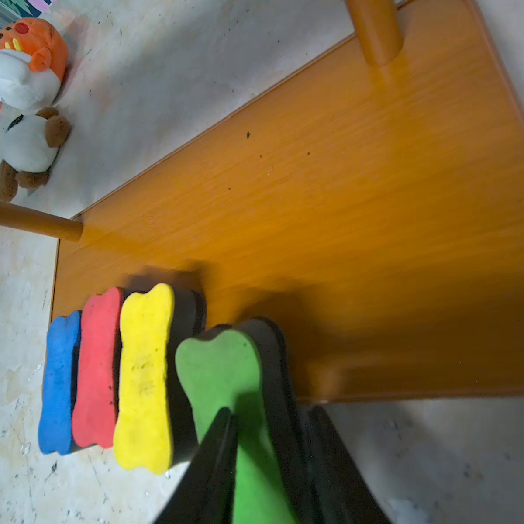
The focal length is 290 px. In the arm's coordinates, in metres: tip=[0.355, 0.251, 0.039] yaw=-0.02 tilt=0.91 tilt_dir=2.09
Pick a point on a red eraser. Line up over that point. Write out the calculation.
Red eraser: at (95, 410)
Where the gripper would land: (262, 422)
Offset right in the image ~ -0.095 m
Offset up in the image ~ -0.007 m (as if seen from straight overhead; perspective puts the point's pixel above the landing spot)
Image right, in the arm's axes = (cos(yaw), sin(yaw)) = (cos(-0.02), sin(-0.02)) = (1.000, -0.020)
Image up, in the arm's axes = (-sin(yaw), cos(yaw)) = (0.020, 1.000)
Move = offset right * image right + offset up * image up = -0.095 * (1.000, -0.020) + (-0.007) * (0.020, 1.000) = (-0.095, -0.005) m
New position = tip + move = (0.355, 0.251) + (-0.095, -0.005) = (0.260, 0.246) m
Length of the move = sqrt((-0.095)**2 + (-0.005)**2) = 0.095 m
Already lined up (within 0.02 m)? 0.095 >= 0.02, so no
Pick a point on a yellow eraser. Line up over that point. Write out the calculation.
Yellow eraser: at (141, 432)
Where the gripper would land: (262, 422)
Offset right in the image ~ -0.058 m
Offset up in the image ~ -0.010 m
Image right, in the arm's axes = (cos(yaw), sin(yaw)) = (cos(-0.02), sin(-0.02)) = (1.000, -0.020)
Image up, in the arm's axes = (-sin(yaw), cos(yaw)) = (0.020, 1.000)
Move = offset right * image right + offset up * image up = -0.058 * (1.000, -0.020) + (-0.010) * (0.020, 1.000) = (-0.058, -0.009) m
New position = tip + move = (0.355, 0.251) + (-0.058, -0.009) = (0.297, 0.242) m
Length of the move = sqrt((-0.058)**2 + (-0.009)**2) = 0.059 m
Already lined up (within 0.02 m)? 0.059 >= 0.02, so no
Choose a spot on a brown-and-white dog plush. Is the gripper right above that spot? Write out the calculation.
Brown-and-white dog plush: at (36, 133)
Where the gripper would land: (262, 422)
Offset right in the image ~ -0.273 m
Offset up in the image ~ 0.214 m
Image right, in the arm's axes = (cos(yaw), sin(yaw)) = (cos(-0.02), sin(-0.02)) = (1.000, -0.020)
Image up, in the arm's axes = (-sin(yaw), cos(yaw)) = (0.020, 1.000)
Move = offset right * image right + offset up * image up = -0.273 * (1.000, -0.020) + 0.214 * (0.020, 1.000) = (-0.269, 0.219) m
New position = tip + move = (0.355, 0.251) + (-0.269, 0.219) = (0.086, 0.470) m
Length of the move = sqrt((-0.269)**2 + 0.219**2) = 0.347 m
Lined up (within 0.02 m)? 0.347 >= 0.02, so no
